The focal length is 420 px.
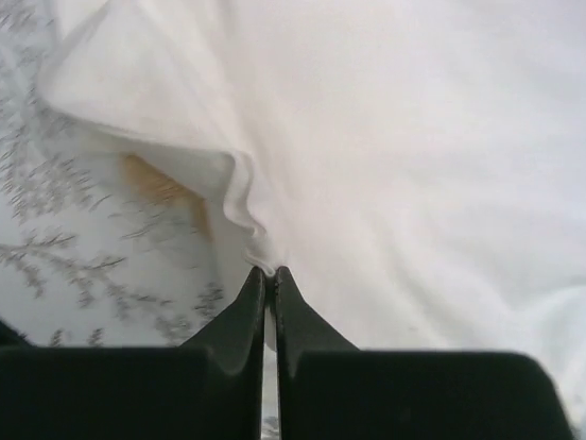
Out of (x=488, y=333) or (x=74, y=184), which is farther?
(x=488, y=333)

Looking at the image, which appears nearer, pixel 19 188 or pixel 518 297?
pixel 19 188

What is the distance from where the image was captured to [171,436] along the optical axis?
0.030 m

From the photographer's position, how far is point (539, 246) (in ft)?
0.767

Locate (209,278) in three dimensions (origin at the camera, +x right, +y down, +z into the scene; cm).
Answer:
(-4.3, 3.0, 21.4)

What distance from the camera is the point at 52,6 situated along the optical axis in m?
0.190

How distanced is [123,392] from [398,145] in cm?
20.4

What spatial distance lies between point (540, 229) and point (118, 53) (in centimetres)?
23.5

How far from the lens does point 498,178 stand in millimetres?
226

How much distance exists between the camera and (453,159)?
0.222 meters

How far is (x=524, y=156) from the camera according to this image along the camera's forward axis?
227 mm

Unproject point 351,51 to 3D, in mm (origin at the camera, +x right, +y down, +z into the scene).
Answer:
(29, -84, 209)

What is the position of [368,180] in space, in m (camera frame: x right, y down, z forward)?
(0.039, -0.021, 0.217)

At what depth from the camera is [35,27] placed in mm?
190

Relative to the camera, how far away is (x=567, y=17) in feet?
0.722

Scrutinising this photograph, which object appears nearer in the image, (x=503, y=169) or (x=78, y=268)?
(x=78, y=268)

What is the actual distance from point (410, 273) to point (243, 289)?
0.130m

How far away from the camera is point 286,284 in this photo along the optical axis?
4.88 inches

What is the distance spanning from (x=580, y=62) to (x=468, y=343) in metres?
0.160

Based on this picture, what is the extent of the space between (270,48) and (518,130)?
137mm

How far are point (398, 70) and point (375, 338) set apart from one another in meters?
0.140
